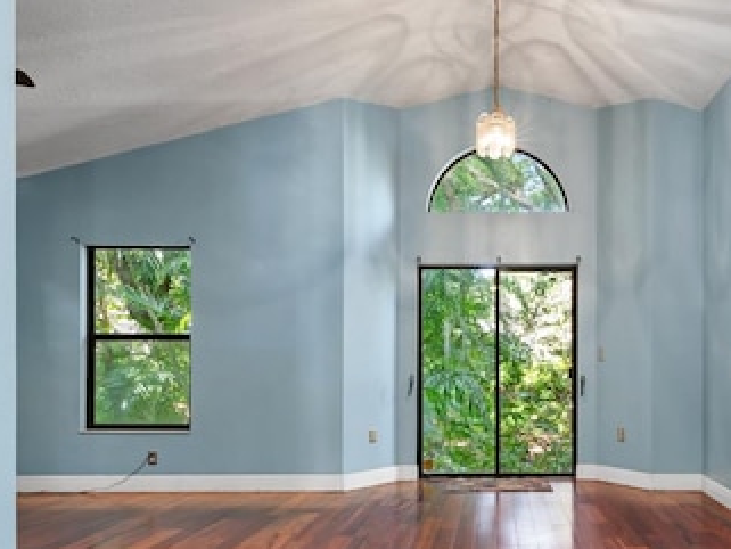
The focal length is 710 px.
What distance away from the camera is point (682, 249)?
533 centimetres

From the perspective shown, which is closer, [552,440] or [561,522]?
[561,522]

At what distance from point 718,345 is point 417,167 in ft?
9.56

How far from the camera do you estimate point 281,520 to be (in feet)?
15.0

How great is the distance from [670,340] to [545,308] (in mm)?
1131

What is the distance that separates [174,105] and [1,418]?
4.54 meters

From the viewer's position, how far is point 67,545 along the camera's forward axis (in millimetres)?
4161

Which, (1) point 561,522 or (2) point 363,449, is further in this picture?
(2) point 363,449

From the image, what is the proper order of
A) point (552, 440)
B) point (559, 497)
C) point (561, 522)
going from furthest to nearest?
point (552, 440) > point (559, 497) > point (561, 522)

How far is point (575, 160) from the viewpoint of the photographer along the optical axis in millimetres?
6021

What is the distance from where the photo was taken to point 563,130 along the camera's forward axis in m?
6.06

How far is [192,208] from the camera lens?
6055mm

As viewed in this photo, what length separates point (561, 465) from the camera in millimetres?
5765

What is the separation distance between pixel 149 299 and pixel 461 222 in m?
2.61

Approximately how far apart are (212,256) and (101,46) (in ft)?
6.16

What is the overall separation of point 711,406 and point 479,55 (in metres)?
3.18

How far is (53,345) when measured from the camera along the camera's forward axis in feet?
19.9

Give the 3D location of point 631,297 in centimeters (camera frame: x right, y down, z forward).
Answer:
(218, 18, 553)

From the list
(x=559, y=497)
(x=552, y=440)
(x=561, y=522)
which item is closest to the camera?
(x=561, y=522)

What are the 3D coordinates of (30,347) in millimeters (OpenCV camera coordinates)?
(-2570, 610, 6117)

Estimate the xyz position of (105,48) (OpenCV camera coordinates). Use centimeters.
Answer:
(-142, -125, 452)

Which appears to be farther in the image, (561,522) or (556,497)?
(556,497)

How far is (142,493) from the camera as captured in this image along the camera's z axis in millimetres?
5755
